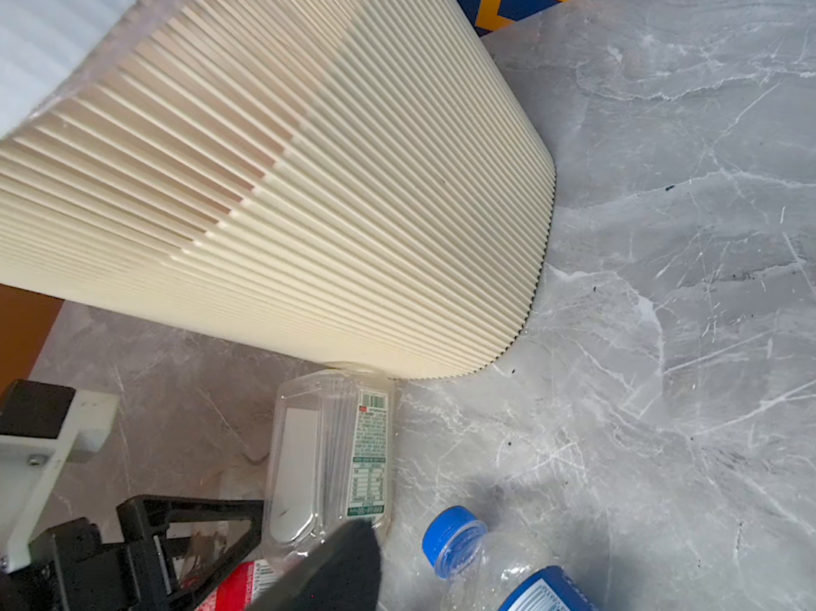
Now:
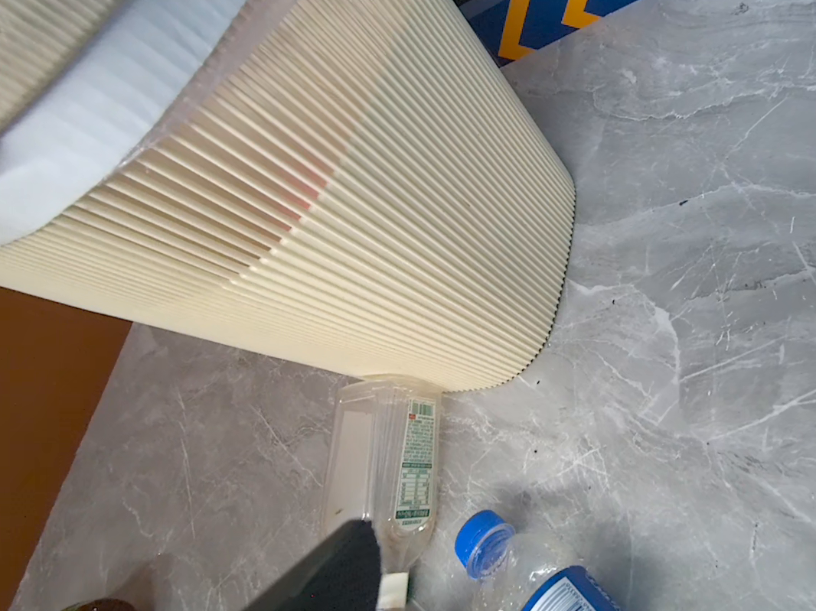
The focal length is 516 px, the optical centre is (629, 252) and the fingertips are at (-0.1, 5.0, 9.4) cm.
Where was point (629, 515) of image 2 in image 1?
[608, 512]
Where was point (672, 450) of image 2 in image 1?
[654, 445]
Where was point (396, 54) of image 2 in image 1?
[366, 11]
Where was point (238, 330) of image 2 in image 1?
[181, 310]
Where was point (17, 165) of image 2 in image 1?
out of view
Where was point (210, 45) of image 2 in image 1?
out of view
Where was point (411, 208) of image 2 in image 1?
[380, 182]
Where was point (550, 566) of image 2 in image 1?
[524, 565]
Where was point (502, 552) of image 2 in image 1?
[473, 551]
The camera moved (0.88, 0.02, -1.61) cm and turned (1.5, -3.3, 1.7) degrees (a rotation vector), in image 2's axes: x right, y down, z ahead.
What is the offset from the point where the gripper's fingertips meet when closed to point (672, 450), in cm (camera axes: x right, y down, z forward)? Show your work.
Match in image 1: (654, 445)
Lens distortion: small
Corrected for the turn = (654, 445) rotated by (-1.5, 3.3, -1.7) degrees = (690, 460)
Shift in x = 690 - 672 = 18 px
Pixels from centre = 690 - 629 = 61 px
Depth = (focal length × move right - pixels from centre × move ahead) / shift = (516 × 0.88 - 61 × (-1.61)) / 18 = (454.08 - (-98.21)) / 18 = 552.29 / 18 = 30.7 cm
Right of the camera ≈ 2.5 cm
Down from the camera ≈ 11.1 cm
From the fingertips = (right, down, depth) - fingertips = (2.5, 11.1, 30.7) - (-0.1, 5.0, 9.4) = (2.6, 6.1, 21.3) cm
Between the fingers? no
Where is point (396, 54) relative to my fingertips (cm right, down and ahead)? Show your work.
Match in image 1: (366, 11)
Lens distortion: small
Corrected for the turn = (366, 11) rotated by (-1.5, 3.3, -1.7) degrees = (399, 41)
Shift in y = 41 - 54 = -13 px
Pixels from centre = 41 - 252 = -211 px
Depth = (focal length × move down - pixels from centre × move ahead) / shift = (516 × 0.02 - (-211) × (-1.61)) / (-13) = (10.32 - 339.71) / (-13) = -329.39 / (-13) = 25.3 cm
Right of the camera ≈ -11.5 cm
Down from the camera ≈ -9.1 cm
From the fingertips = (right, down, depth) - fingertips = (-11.5, -9.1, 25.3) - (-0.1, 5.0, 9.4) = (-11.4, -14.1, 15.9) cm
Between the fingers? no
